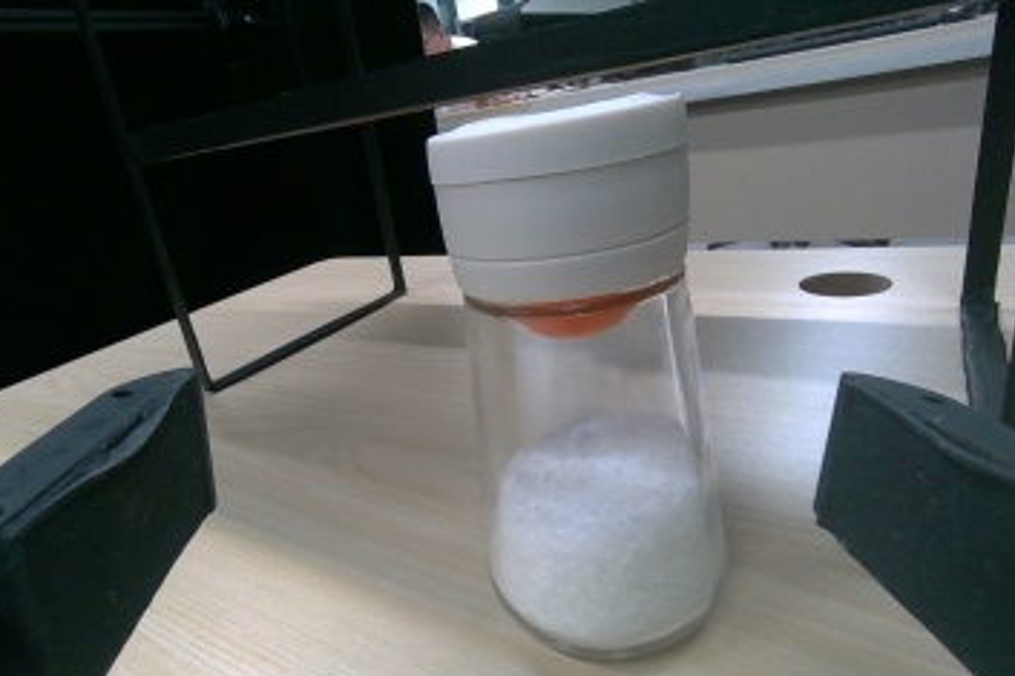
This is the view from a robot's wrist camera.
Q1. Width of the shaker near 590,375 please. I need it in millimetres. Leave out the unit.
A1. 54

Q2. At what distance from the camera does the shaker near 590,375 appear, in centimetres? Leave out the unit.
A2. 13.6

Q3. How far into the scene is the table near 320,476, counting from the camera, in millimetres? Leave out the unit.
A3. 277

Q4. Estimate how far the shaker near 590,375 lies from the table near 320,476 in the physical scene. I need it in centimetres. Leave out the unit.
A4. 17.4

